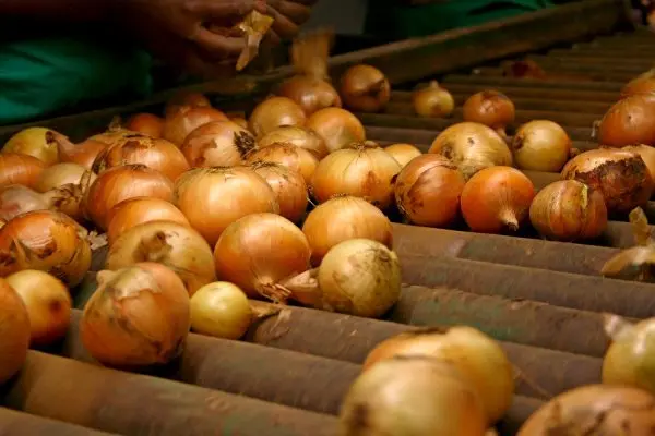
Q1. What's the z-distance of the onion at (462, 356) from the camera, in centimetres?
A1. about 80.5 cm

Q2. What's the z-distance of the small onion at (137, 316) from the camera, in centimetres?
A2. about 88.8 cm

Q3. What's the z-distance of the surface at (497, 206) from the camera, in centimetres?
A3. about 113.4 cm

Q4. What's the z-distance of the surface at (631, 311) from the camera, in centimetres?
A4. about 97.3 cm

